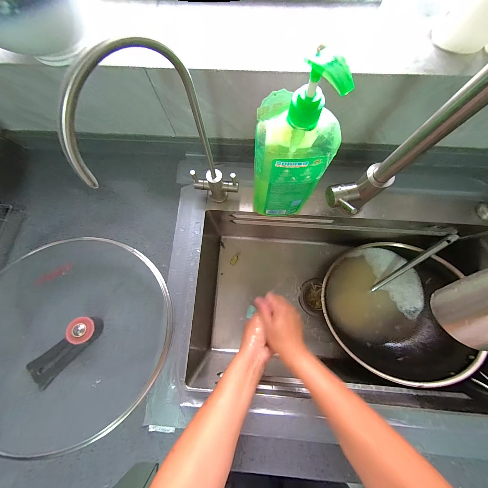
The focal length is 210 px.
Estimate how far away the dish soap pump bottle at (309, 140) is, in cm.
30.5
